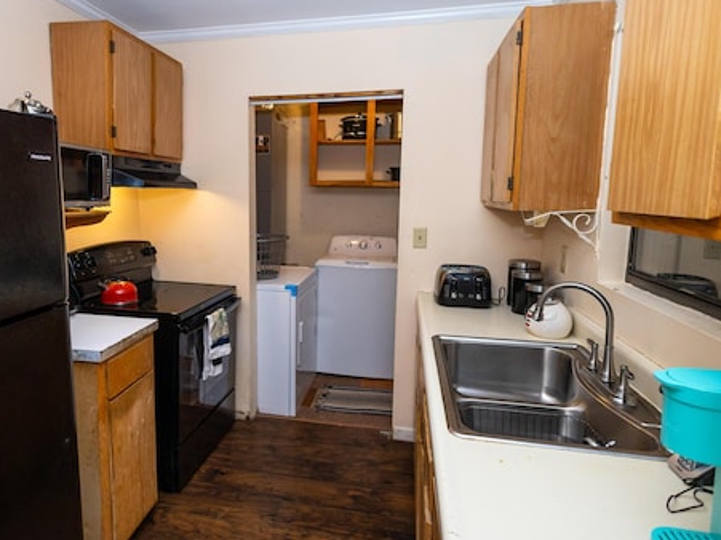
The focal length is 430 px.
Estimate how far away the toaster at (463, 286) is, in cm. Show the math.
Endpoints: (435, 288), (492, 288)
Physical span ≈ 29.3 cm
Apparent span = 492 - 435 = 57 px
Distance from the camera = focal length * physical span / apparent span = 430 * 29.3 / 57 = 221.0 cm
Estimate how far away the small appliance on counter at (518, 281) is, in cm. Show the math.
Endpoints: (515, 258), (515, 311)
Physical span ≈ 26.2 cm
Apparent span = 311 - 258 = 53 px
Distance from the camera = focal length * physical span / apparent span = 430 * 26.2 / 53 = 212.6 cm
